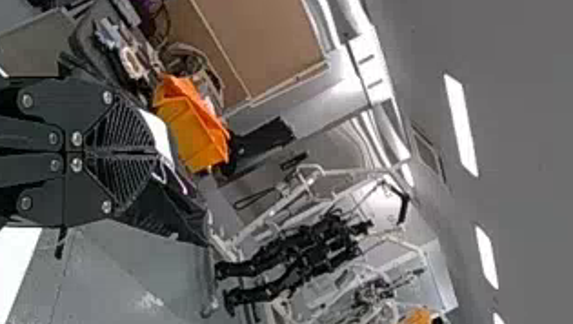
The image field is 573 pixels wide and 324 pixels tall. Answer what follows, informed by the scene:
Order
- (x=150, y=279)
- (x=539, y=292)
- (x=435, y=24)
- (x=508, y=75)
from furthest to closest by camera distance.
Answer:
(x=539, y=292), (x=435, y=24), (x=508, y=75), (x=150, y=279)

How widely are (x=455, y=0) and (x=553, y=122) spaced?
110.8cm

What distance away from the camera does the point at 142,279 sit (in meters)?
2.325

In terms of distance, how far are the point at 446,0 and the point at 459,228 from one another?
3.771 meters

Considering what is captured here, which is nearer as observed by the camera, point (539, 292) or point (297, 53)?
point (297, 53)

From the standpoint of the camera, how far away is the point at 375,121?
17.324 ft

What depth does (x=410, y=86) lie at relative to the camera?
182.53 inches

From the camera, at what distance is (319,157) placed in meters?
5.368

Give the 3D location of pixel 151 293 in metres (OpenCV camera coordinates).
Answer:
(-0.801, 0.783, 2.349)

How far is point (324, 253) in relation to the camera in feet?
10.433

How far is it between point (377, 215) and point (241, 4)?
3457 mm

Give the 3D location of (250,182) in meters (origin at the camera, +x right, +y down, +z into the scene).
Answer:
(-0.485, 0.273, 5.226)

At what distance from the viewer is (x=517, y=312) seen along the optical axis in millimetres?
5376

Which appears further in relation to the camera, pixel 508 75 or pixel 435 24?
pixel 435 24

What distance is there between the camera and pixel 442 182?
535.2cm

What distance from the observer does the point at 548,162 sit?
2949 millimetres

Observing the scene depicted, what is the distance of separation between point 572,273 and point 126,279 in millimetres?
3647

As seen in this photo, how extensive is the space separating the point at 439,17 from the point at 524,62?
918 millimetres

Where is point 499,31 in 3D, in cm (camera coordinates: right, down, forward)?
(142.8, -87.6, 263.8)

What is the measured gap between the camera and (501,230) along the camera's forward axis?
4457 mm

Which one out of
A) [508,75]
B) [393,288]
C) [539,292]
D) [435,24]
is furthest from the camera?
[539,292]

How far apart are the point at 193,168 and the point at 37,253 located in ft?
2.612

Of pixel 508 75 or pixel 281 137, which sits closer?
pixel 508 75
